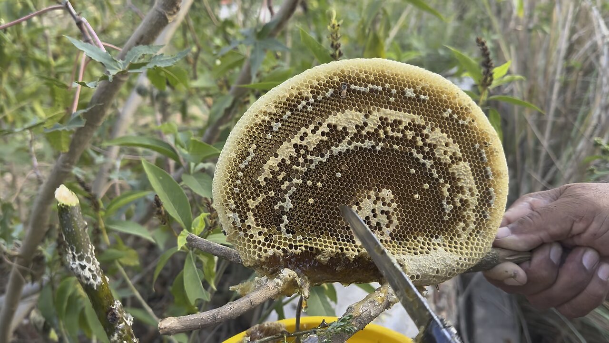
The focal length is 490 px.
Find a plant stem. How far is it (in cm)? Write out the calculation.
Pixel: (90, 269)
Edges: (57, 188), (122, 341)
Size in pixels = √((122 − 57)² + (341 − 188)²) = 166 px
Actual size ≈ 10.6 cm
Distance = focal length × actual size / size in pixels = 490 × 10.6 / 166 = 31.3 cm
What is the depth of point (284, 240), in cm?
35.9
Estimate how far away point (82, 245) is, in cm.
31.0
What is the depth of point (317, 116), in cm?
35.7
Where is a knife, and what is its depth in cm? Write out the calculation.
Pixel: (401, 284)
Edges: (341, 206), (445, 342)
Size in pixels = √((445 − 341)² + (342 − 206)²) = 171 px
Actual size ≈ 10.9 cm
Distance = focal length × actual size / size in pixels = 490 × 10.9 / 171 = 31.2 cm
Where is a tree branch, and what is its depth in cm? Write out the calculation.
Pixel: (235, 306)
Edges: (161, 333), (299, 278)
Size in pixels = √((299 − 161)² + (333 − 278)²) = 149 px
Actual size ≈ 9.4 cm
Distance = focal length × actual size / size in pixels = 490 × 9.4 / 149 = 30.9 cm
